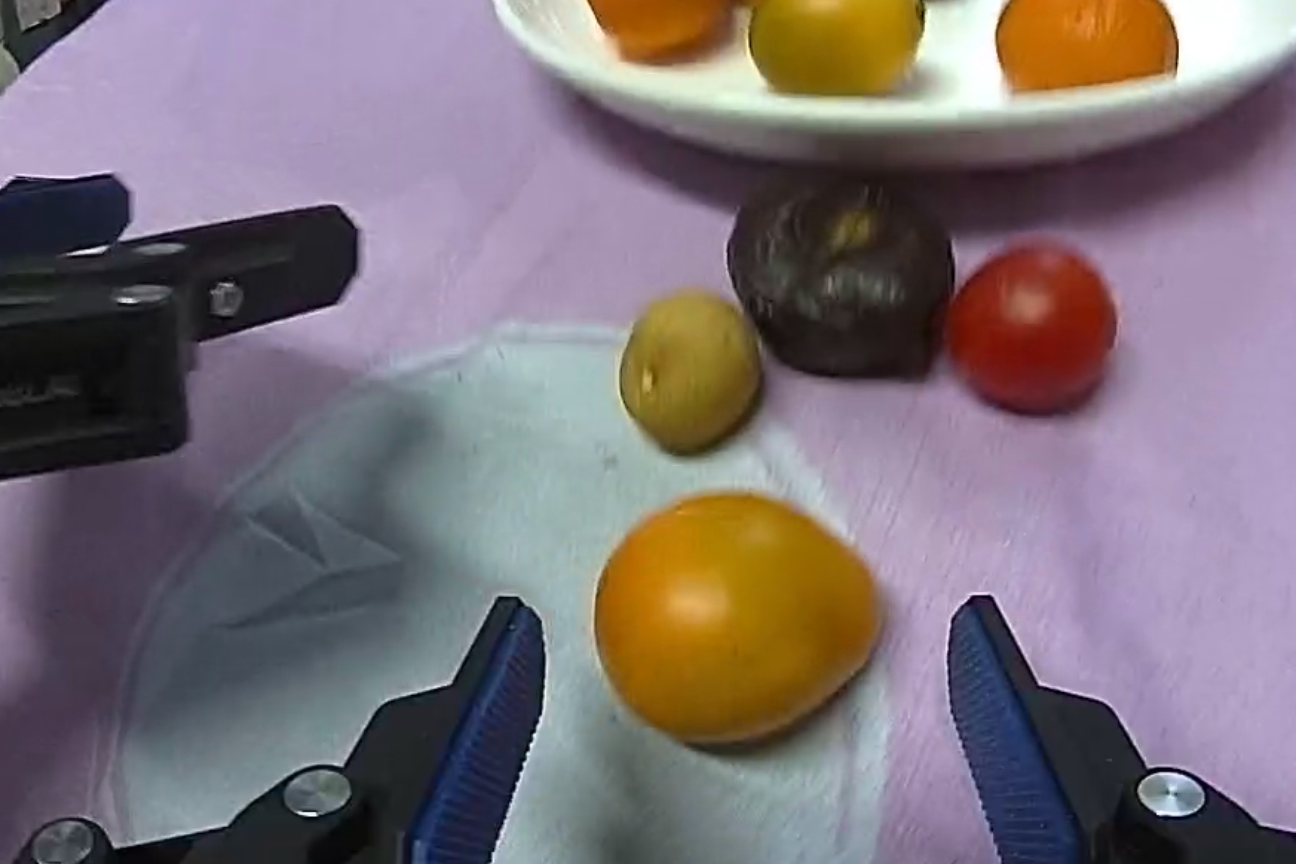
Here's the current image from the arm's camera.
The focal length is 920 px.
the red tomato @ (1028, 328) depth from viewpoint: 153 millimeters
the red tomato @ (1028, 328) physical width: 31 millimeters
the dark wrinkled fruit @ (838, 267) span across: 43 millimeters
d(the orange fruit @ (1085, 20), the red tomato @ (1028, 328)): 81 millimeters
